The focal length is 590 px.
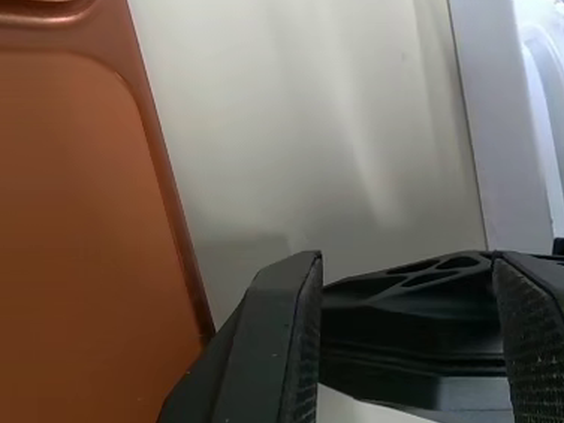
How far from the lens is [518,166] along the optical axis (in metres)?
0.18

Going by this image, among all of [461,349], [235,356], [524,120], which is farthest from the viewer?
[524,120]

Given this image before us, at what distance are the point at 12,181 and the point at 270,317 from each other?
0.04 metres

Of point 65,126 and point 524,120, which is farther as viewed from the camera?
point 524,120

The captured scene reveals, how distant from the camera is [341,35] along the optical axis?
5.87 inches

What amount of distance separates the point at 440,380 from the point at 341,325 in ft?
0.07

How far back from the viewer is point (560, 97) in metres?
0.23

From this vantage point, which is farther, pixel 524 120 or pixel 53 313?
pixel 524 120

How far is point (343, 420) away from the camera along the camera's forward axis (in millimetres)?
121

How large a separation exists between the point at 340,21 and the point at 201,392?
108 mm

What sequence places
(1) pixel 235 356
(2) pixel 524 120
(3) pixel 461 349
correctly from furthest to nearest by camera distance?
(2) pixel 524 120
(3) pixel 461 349
(1) pixel 235 356

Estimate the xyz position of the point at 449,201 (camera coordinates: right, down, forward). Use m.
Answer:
(0.050, -0.003, 0.172)

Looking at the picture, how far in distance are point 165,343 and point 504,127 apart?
0.449 ft

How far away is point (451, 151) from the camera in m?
0.18

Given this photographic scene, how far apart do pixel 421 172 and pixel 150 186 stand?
93mm

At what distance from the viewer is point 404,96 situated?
0.16 m

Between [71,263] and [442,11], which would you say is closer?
[71,263]

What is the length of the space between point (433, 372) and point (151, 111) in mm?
65

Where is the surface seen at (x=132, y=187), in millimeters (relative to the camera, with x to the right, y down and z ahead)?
(-22, -4, 91)

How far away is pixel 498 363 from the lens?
0.10 metres

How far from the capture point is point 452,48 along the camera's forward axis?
19.0 cm

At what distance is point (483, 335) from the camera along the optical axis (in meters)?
0.10

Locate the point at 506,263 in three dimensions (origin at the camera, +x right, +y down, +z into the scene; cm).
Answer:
(4.2, 1.0, 10.6)
